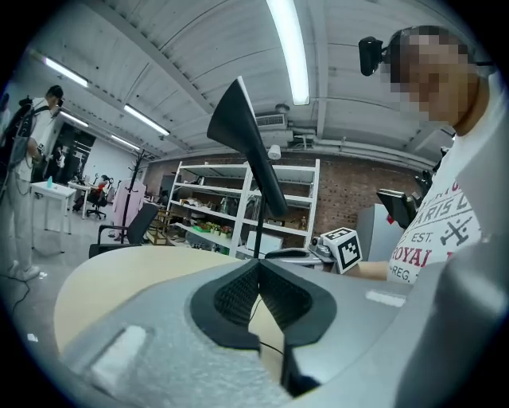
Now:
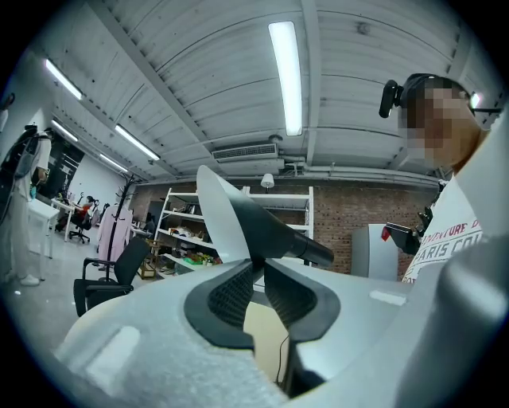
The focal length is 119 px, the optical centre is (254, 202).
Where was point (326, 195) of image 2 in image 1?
[335, 171]
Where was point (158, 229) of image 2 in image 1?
[170, 201]
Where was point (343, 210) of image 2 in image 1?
[351, 188]
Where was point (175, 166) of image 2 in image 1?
[185, 141]
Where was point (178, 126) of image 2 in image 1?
[186, 100]
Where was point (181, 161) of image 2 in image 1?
[191, 135]
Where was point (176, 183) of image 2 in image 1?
[186, 158]
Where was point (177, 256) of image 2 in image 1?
[188, 224]
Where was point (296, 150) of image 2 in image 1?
[305, 122]
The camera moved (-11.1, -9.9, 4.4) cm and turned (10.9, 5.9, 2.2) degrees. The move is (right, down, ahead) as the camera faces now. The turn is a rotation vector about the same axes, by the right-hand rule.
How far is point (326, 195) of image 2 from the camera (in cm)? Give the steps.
Same point in image 1: (335, 171)
Lens distortion: too large to triangulate
Depth ≈ 209.5 cm
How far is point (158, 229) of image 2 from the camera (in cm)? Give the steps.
Same point in image 1: (170, 201)
Lens distortion: too large to triangulate
Depth ≈ 212.6 cm
